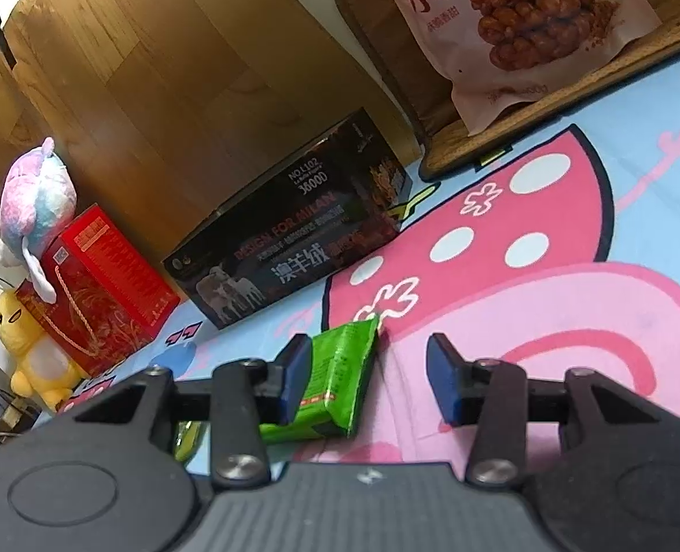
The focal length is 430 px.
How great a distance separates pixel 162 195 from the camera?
1.804 ft

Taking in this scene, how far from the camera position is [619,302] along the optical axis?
129mm

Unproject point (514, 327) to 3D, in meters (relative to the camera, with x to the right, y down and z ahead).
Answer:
(0.067, 0.021, 0.158)

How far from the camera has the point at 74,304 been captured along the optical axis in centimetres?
52.4

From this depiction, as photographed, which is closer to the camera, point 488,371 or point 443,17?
point 488,371

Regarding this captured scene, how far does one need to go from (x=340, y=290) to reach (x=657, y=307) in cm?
20.3

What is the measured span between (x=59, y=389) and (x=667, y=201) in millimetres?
822

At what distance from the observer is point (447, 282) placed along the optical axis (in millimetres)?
212

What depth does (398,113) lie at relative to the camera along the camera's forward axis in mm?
449

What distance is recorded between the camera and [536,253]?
0.592 ft

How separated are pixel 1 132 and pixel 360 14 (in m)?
0.625

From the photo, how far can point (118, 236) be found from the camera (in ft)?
1.891

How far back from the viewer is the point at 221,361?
32.8 centimetres

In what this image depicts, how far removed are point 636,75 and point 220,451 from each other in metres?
0.332

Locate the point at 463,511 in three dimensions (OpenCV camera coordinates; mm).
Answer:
(16, 31, 49)

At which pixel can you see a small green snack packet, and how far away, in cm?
(341, 379), 18.0 cm

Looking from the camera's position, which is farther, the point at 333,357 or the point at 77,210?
the point at 77,210

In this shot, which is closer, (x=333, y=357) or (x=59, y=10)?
(x=333, y=357)
